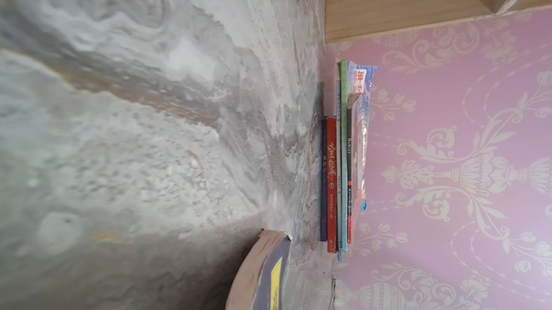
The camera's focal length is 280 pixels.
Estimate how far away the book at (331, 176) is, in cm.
41.7
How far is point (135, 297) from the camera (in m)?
0.094
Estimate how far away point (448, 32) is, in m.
0.533
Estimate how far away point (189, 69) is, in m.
0.117
